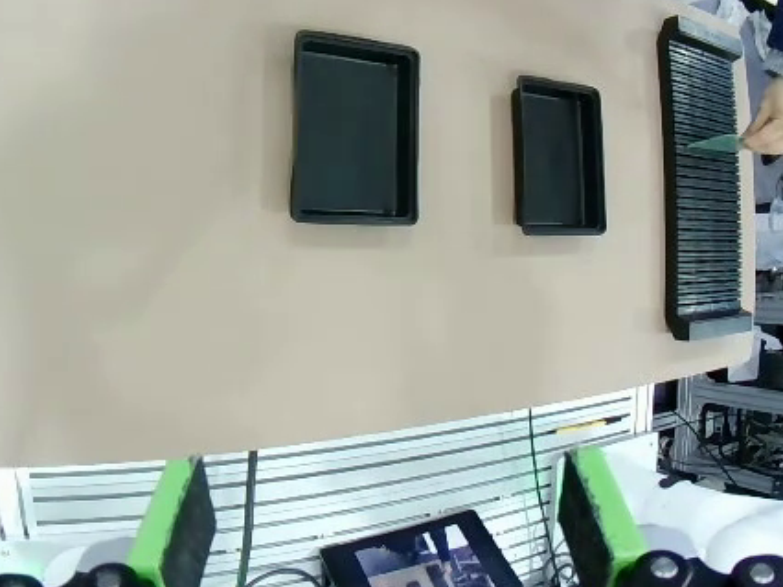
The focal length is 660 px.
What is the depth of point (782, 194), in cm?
260.8
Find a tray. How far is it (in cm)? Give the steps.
Pixel: (355, 89)
Endpoints: (295, 127), (417, 129)
Apparent size = √((417 − 295)² + (129 − 127)²) = 122 px
True size ≈ 12.9 cm
Distance from the camera = focal length × true size ÷ apparent size = 660 × 12.9 ÷ 122 = 69.8 cm
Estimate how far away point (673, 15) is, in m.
0.89
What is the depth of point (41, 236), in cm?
53.6
